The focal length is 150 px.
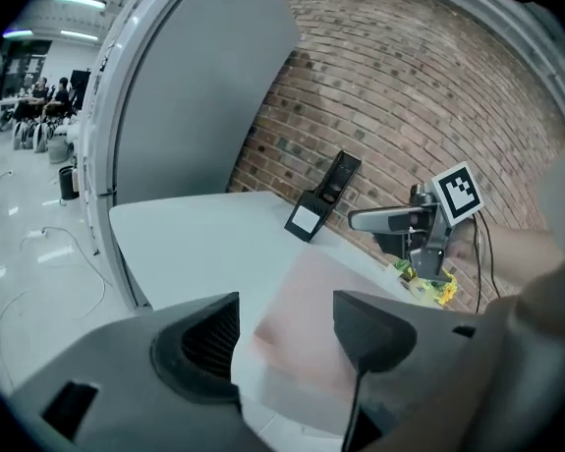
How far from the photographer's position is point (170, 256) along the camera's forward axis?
0.184m

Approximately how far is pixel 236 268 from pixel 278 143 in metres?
0.593

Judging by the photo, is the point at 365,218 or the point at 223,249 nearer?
the point at 365,218

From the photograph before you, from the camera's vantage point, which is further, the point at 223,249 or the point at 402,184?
the point at 402,184

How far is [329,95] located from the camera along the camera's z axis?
18.92 inches

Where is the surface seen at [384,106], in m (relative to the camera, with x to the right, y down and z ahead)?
(0.401, -0.470, 0.412)

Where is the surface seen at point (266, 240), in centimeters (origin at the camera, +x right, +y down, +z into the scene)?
(-3.7, 3.3, 34.2)

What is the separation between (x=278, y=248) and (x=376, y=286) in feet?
1.091

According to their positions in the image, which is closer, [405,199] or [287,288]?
[287,288]

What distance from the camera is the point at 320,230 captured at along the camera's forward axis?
562 mm

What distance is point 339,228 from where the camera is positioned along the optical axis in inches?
24.26

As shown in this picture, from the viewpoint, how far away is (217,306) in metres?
0.067

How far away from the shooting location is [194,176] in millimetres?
498

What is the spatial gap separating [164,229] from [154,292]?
119 millimetres

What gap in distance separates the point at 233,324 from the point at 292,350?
13.2 cm

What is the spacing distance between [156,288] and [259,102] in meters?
0.714

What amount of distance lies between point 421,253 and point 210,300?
0.247 metres

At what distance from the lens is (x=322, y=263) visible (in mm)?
368

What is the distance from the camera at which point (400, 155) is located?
0.447 m

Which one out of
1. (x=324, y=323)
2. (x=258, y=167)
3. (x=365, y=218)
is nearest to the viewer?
(x=365, y=218)

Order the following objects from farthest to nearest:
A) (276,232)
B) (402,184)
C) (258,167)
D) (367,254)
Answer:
(258,167) → (367,254) → (402,184) → (276,232)

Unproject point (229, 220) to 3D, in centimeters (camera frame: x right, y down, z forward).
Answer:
(-12.3, -1.2, 33.3)

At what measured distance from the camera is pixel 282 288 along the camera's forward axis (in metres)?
0.244
